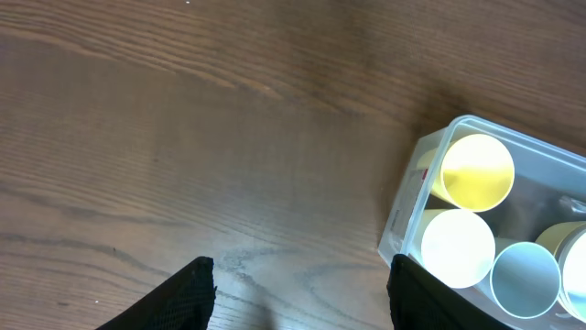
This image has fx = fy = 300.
Q1. How far in the gripper's pointing direction does the yellow cup at (472,182) lie beyond the fingertips (centimetres)?
A1. 21.2 cm

Q2. Figure out the distance from the fingertips to the container at (550,169). Use centimetres.
A2. 37.8 cm

Q3. How far is the yellow cup at (472,182) displaced sideways from the gripper fingers (centimetres)?
A3. 19.5 cm to the right

